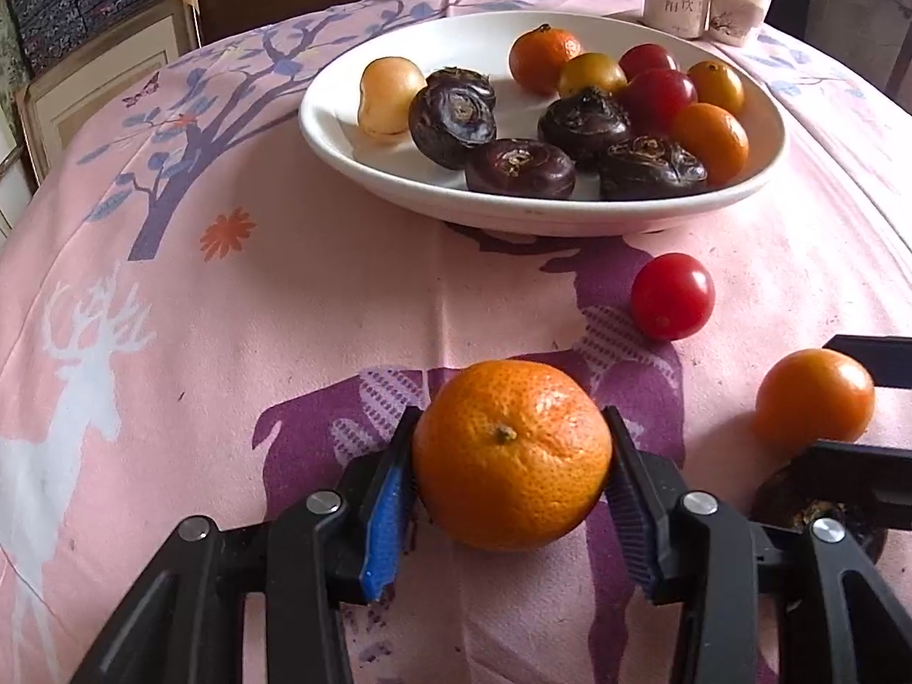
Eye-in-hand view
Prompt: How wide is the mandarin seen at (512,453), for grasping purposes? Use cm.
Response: I'd put it at 4.5 cm.

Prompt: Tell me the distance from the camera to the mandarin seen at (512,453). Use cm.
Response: Close to 8.6 cm.

